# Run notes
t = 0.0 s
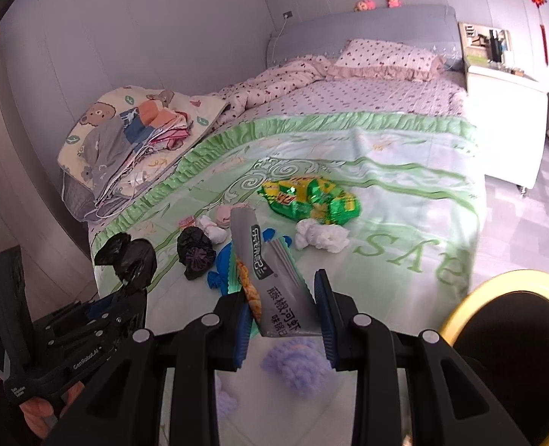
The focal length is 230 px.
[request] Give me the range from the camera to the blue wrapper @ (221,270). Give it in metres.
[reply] 0.343
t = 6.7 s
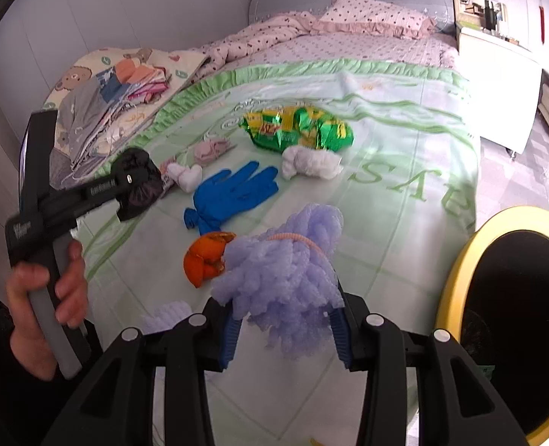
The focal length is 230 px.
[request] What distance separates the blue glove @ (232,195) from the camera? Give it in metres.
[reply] 0.318
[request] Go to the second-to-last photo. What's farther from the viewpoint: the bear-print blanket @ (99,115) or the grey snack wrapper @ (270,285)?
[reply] bear-print blanket
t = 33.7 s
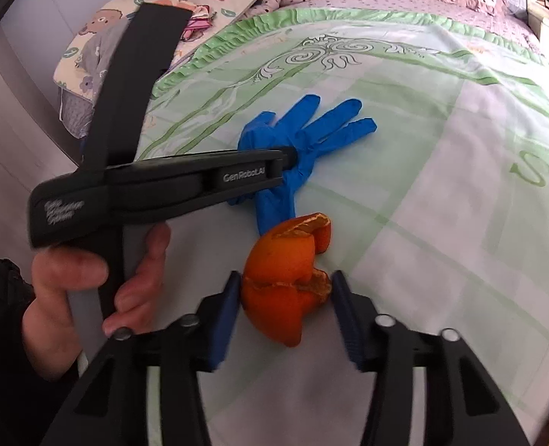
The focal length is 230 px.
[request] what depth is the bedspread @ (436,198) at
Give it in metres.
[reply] 0.126
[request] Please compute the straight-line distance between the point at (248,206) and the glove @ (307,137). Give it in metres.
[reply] 0.072
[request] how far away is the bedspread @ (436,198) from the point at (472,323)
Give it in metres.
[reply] 0.084
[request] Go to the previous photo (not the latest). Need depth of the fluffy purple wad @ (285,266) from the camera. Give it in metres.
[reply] 0.086
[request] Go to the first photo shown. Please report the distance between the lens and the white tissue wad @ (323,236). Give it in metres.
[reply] 0.316
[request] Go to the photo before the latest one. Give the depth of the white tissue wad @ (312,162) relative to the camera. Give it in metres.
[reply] 0.276
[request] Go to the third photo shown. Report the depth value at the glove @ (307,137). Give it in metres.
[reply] 0.177
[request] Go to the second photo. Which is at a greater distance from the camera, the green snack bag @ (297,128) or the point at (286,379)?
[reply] green snack bag @ (297,128)
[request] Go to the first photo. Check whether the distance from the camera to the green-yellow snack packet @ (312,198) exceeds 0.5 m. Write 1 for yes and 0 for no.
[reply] 0
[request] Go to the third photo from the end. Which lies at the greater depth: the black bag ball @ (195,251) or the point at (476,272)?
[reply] black bag ball @ (195,251)
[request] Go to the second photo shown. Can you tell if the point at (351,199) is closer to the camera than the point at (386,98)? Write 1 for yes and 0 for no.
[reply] 1
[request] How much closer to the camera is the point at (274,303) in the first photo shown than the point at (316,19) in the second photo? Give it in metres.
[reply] 1.088
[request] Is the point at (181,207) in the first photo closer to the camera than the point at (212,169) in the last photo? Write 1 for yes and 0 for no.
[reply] 0
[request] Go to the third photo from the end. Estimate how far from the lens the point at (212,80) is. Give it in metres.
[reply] 1.872
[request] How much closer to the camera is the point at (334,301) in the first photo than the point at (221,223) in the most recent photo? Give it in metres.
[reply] 0.088
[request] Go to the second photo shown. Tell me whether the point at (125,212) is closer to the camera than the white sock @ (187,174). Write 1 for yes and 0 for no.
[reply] 1
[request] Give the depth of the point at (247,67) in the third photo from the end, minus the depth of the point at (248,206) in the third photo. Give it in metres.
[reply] 1.900
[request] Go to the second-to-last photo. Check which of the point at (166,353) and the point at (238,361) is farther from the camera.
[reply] point at (238,361)
